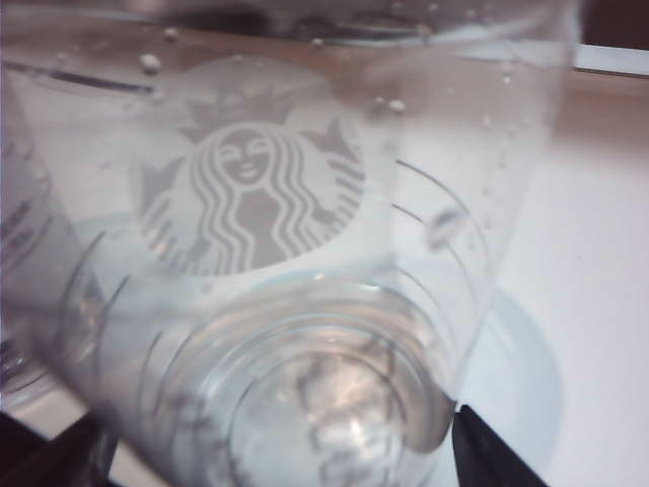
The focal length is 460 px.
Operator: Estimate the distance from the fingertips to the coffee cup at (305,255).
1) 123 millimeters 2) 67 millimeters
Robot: 1
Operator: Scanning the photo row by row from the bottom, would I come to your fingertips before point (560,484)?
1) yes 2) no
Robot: 2
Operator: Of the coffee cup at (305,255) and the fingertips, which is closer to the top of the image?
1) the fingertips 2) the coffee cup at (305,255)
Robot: 2
